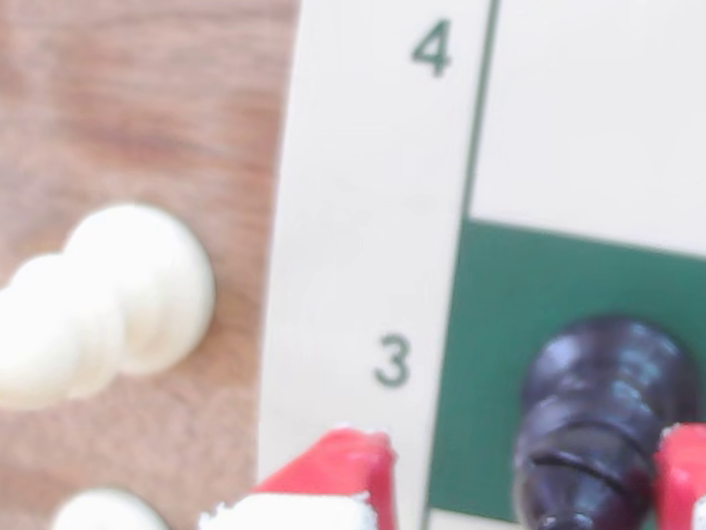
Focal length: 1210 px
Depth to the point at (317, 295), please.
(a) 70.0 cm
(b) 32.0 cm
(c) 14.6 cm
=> (c) 14.6 cm
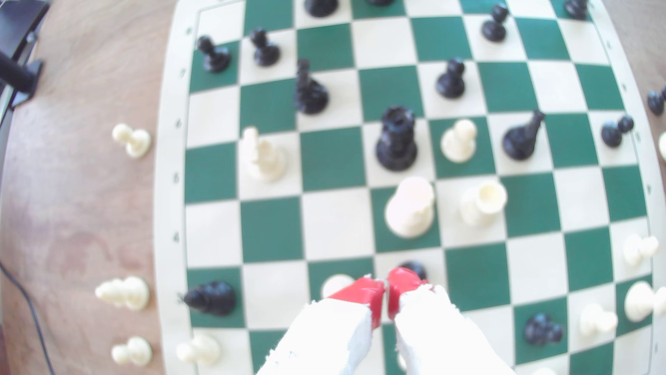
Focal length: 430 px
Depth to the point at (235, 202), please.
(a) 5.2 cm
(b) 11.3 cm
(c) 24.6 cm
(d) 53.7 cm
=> (c) 24.6 cm
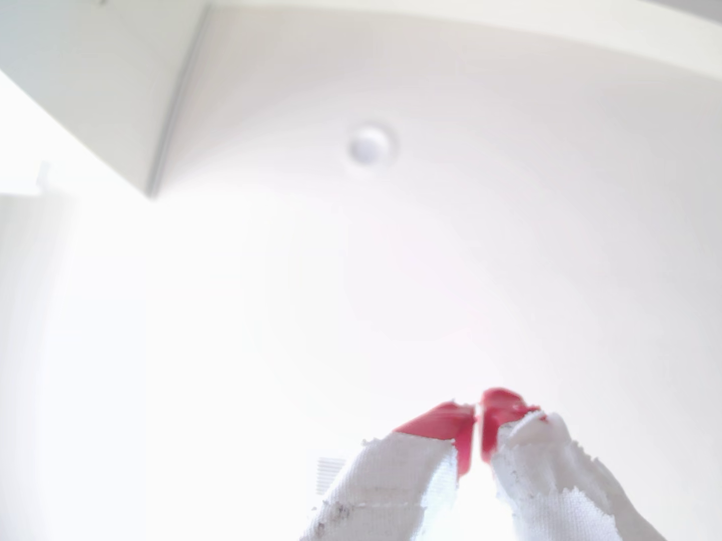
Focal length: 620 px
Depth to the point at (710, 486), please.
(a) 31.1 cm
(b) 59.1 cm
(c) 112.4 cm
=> (b) 59.1 cm
